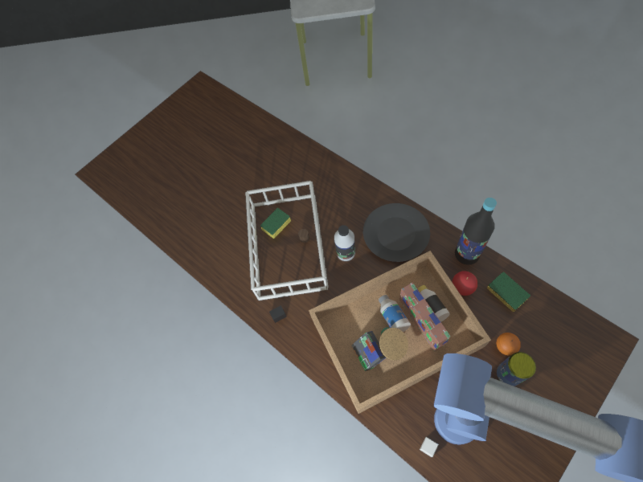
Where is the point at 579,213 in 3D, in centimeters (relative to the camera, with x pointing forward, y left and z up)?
(217.7, -125.0, 13.5)

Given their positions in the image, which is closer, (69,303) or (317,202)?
(317,202)

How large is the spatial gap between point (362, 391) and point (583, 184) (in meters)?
1.718

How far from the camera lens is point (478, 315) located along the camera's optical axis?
51.34 inches

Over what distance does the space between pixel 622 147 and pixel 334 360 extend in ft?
6.734

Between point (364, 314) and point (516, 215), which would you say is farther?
point (516, 215)

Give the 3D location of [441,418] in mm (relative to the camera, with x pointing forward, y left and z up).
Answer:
(1157, -310, -457)

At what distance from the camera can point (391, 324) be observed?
1.252 m

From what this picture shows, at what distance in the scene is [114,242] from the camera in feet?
7.714

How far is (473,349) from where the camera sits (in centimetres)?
119.3

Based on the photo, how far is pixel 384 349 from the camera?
1.204 meters

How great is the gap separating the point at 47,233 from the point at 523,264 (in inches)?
96.28

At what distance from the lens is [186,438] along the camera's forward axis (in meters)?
1.877

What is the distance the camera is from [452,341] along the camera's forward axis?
127.4cm

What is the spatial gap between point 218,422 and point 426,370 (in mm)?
1097

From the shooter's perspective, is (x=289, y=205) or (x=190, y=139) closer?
(x=289, y=205)

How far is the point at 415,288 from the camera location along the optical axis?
1256 millimetres

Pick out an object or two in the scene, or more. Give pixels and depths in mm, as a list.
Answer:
- bottle [434, 303]: 1272 mm
- box [368, 350]: 1229 mm
- block [277, 314]: 1329 mm
